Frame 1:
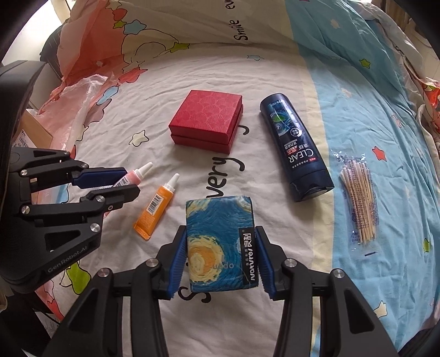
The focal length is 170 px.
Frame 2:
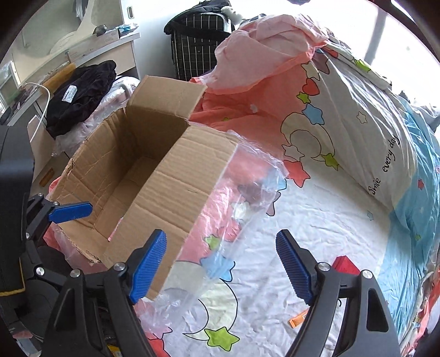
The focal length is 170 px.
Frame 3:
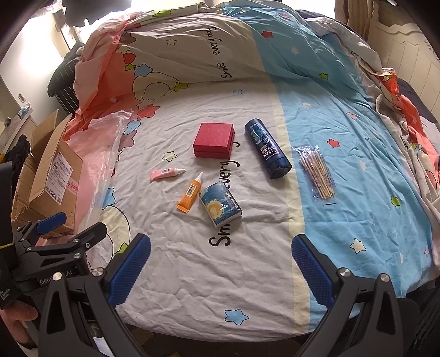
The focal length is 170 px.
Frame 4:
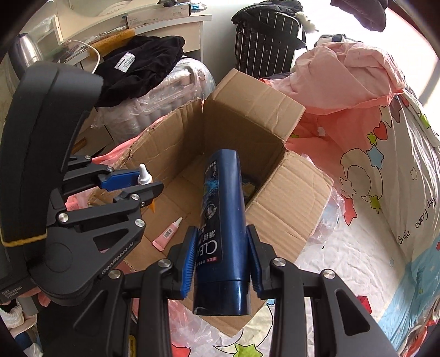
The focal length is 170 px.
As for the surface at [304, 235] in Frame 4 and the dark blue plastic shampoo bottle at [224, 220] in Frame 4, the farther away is the surface at [304, 235] in Frame 4.
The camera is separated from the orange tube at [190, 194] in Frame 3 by 286 millimetres.
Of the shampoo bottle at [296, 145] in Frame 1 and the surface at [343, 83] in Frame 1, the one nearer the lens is the shampoo bottle at [296, 145] in Frame 1.
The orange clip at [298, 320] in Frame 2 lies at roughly 228 millimetres from the camera.
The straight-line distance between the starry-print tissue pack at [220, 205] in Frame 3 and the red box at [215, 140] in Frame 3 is 125 millimetres.
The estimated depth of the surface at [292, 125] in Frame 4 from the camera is 225 millimetres.
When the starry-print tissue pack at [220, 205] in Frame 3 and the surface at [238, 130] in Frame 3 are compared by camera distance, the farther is the surface at [238, 130] in Frame 3.
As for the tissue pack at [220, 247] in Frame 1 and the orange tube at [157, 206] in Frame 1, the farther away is the orange tube.
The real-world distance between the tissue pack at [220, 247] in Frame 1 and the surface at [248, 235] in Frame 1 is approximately 19 millimetres.
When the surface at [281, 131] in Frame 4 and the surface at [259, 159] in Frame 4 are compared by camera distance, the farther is the surface at [259, 159] in Frame 4.
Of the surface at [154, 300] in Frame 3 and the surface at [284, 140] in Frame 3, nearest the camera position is the surface at [154, 300] in Frame 3.
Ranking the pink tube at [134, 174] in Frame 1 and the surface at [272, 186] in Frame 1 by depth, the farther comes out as the surface at [272, 186] in Frame 1.
